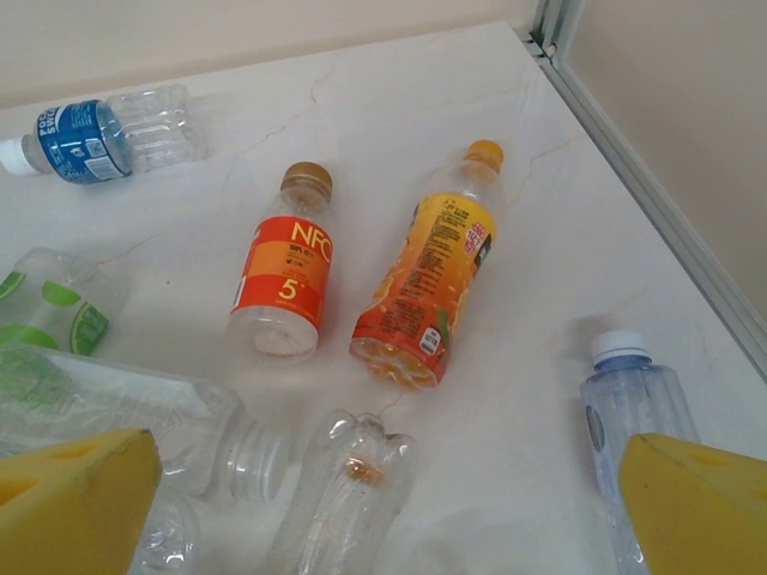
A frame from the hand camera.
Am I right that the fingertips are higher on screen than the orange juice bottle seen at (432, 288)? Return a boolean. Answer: False.
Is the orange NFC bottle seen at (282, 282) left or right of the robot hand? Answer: Left.
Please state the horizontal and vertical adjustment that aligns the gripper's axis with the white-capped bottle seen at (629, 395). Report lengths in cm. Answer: 13.8 centimetres right; 10.2 centimetres down.
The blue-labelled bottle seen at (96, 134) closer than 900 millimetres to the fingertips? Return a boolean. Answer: True
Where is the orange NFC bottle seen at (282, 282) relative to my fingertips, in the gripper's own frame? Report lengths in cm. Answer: 6.5 centimetres left; 5.7 centimetres down; 19.5 centimetres forward.
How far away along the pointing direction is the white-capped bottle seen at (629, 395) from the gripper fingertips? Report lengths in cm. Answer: 14.2 centimetres.
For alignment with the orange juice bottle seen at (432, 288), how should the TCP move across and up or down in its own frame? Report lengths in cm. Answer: 2.8 centimetres right; 6.0 centimetres down.
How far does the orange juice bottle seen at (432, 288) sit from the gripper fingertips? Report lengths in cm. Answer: 20.4 centimetres.
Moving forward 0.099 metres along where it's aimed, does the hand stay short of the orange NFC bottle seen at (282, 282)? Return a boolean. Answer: True
